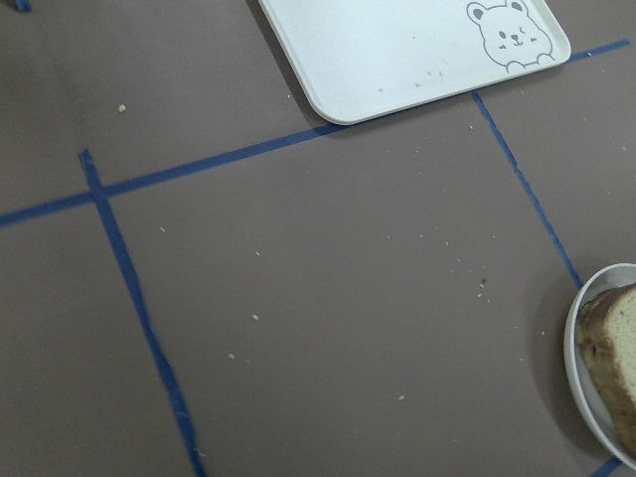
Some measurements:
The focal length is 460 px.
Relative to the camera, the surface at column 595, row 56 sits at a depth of 60.3 centimetres.
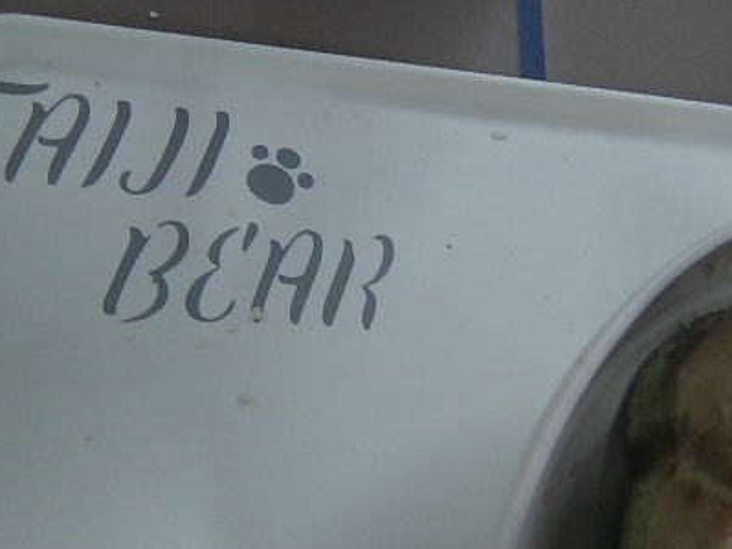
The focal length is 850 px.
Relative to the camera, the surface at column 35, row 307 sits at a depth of 24.3 centimetres.
